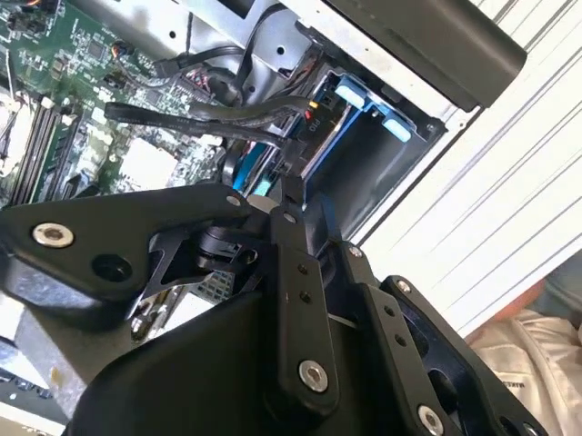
Input: what is distance between point x=44, y=317 and point x=340, y=288
(in cm) Roughly is fine. Just the number.
Output: 7
Input: what is distance between point x=150, y=239 and point x=169, y=98
(in cm) Roughly is fine. Just the number.
Output: 28
Input: what is distance between point x=443, y=356 and point x=25, y=271
(in cm) Roughly is fine. Just the number.
Output: 10
Input: Find the depth of point x=169, y=98. (in cm) Roughly is fine. Just the number.
Output: 33
Input: Point x=44, y=317 — depth (cm)? Roughly is fine. Just the number.
Output: 6
Input: Depth estimate for point x=192, y=88, please. (in cm) Roughly is fine. Just the number.
Output: 32
Input: Point x=443, y=356 is how far from the camera (cm)? Roughly is fine. Just the number.
Output: 10
